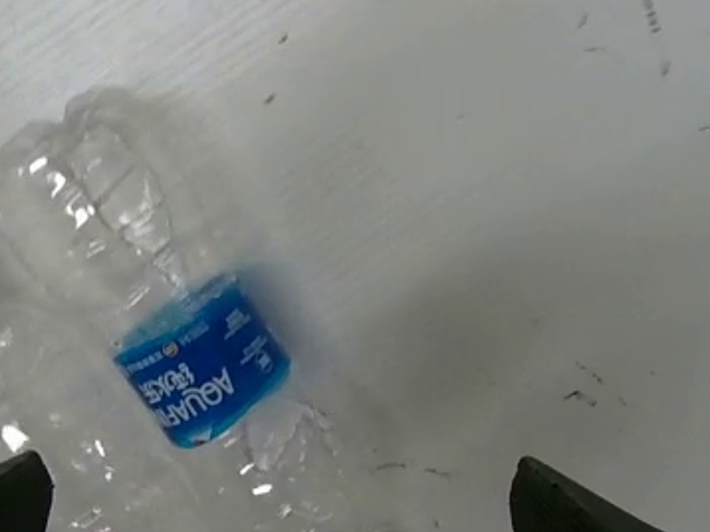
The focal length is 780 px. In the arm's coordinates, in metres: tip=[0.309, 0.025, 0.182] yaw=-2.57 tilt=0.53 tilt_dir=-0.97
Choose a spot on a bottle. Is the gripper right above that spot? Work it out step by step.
Bottle: at (12, 380)
Spot straight below the gripper: (304, 273)
Gap right in the image ≈ -0.123 m
Gap up in the image ≈ -0.048 m
Image right, in the arm's axes = (cos(yaw), sin(yaw)) = (cos(-2.57), sin(-2.57)) = (-0.841, -0.541)
Image up, in the arm's axes = (-sin(yaw), cos(yaw)) = (0.541, -0.841)
Move = gap right * image right + gap up * image up = -0.123 * (-0.841, -0.541) + (-0.048) * (0.541, -0.841) = (0.077, 0.107) m
New position = tip + move = (0.309, 0.025) + (0.077, 0.107) = (0.386, 0.132) m
Length of the move = sqrt(0.077^2 + 0.107^2) = 0.132 m
Lined up (within 0.02 m)? 0.132 >= 0.02, so no
